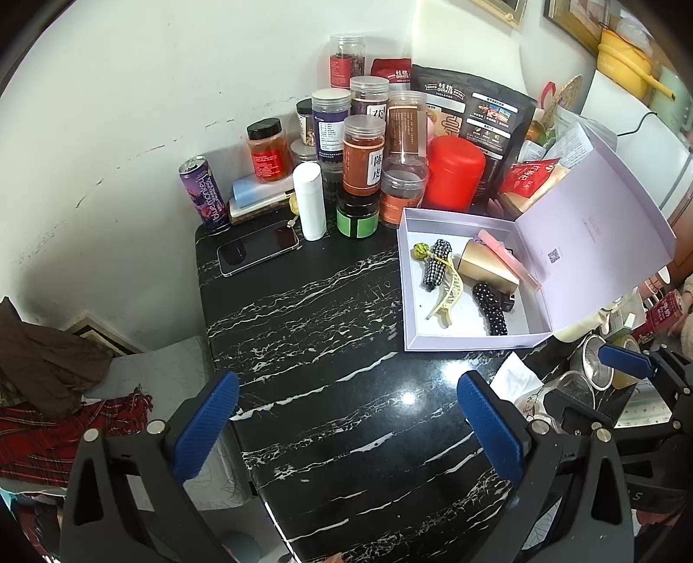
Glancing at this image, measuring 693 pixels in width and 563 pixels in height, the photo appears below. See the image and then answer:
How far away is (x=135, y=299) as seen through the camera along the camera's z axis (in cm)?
56.0

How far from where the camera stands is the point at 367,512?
247 millimetres

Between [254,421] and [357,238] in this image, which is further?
[357,238]

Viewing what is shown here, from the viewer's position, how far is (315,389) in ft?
1.087

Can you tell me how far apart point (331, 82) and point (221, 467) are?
85.1 cm

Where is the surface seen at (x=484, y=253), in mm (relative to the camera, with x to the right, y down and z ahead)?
(215, -60, 368)

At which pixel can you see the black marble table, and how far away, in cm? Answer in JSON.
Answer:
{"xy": [312, 329], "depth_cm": 37.5}

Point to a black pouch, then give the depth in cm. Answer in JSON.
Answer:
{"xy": [472, 113], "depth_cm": 36.0}

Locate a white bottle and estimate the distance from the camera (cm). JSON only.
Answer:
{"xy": [309, 202], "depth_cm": 37.8}

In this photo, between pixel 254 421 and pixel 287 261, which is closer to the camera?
pixel 254 421

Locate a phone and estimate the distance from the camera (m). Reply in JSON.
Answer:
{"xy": [258, 247], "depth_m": 0.445}

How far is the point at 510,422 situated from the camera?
0.230 ft

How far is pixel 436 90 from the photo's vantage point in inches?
14.37

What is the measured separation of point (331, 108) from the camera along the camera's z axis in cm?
31.0

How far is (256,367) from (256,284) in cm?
13.7

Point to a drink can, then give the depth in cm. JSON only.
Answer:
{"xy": [204, 193], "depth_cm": 40.2}

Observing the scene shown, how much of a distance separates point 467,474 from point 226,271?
483 mm

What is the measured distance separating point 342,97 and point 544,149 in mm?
562

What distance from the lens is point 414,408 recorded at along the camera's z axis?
0.317m

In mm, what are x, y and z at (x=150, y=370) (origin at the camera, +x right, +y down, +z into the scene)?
(-572, 226, 600)

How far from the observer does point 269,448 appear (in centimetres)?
29.1

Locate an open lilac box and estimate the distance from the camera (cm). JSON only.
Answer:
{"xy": [468, 342], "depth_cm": 32.4}
